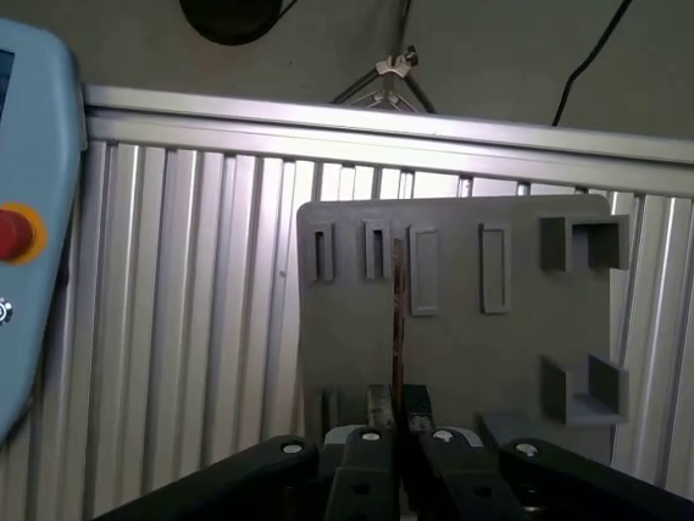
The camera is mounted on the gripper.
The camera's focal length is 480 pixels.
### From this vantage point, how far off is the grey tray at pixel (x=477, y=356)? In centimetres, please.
31.9 centimetres

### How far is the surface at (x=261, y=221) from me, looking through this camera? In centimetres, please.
32.5 centimetres

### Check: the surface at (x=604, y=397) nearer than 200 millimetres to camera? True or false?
false

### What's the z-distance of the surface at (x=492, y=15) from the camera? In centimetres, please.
112.9 centimetres

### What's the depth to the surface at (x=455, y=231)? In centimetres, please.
31.3 centimetres

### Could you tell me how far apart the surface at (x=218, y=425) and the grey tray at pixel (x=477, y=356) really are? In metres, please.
0.182 metres

